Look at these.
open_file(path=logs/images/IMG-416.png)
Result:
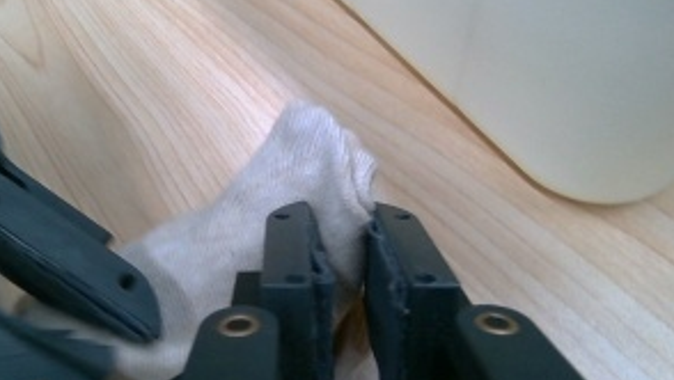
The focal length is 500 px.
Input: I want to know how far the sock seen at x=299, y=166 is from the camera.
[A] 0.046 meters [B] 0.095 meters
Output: B
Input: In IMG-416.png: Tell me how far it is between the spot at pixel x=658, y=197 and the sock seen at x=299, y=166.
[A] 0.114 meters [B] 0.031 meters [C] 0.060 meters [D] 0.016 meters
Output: A
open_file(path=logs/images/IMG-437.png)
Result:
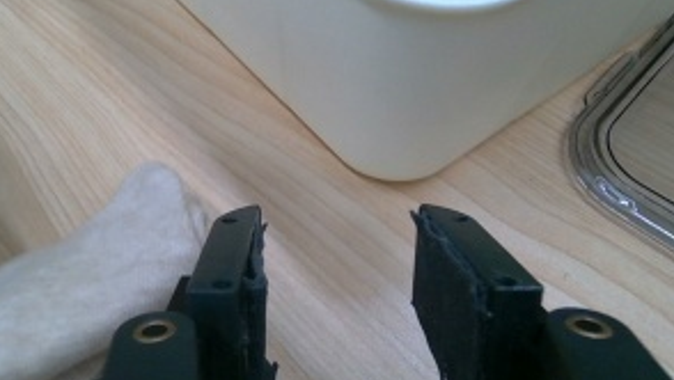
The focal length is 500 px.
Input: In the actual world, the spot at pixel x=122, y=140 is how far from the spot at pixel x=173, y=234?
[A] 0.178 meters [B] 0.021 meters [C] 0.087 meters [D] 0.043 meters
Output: C
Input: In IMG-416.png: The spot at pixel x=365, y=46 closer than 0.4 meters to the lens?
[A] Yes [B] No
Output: A
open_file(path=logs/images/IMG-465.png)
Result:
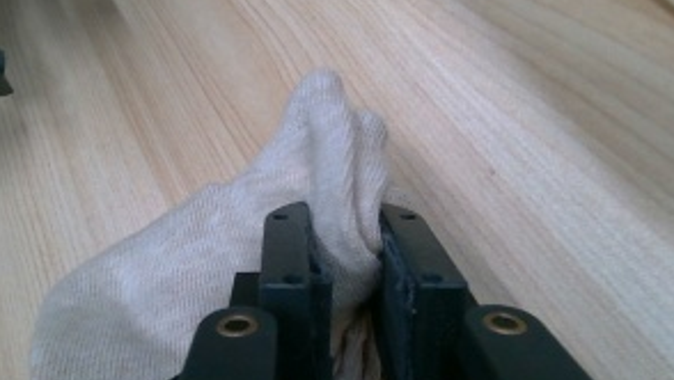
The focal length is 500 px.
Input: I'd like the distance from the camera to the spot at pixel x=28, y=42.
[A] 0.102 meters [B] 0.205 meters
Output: B
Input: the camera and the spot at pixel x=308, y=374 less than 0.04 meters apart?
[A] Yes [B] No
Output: B
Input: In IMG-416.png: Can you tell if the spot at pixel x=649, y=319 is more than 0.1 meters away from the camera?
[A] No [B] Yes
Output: B
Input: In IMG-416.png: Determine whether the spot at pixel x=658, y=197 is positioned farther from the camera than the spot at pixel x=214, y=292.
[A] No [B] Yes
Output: B
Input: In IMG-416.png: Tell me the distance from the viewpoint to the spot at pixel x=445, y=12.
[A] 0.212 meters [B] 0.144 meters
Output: B
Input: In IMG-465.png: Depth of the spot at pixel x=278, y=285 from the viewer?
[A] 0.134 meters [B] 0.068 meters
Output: B
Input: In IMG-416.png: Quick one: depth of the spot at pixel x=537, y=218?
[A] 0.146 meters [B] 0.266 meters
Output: A
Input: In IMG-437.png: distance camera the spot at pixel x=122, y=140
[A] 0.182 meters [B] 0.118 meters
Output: A
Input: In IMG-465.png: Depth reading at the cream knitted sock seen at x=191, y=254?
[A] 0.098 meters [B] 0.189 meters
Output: A
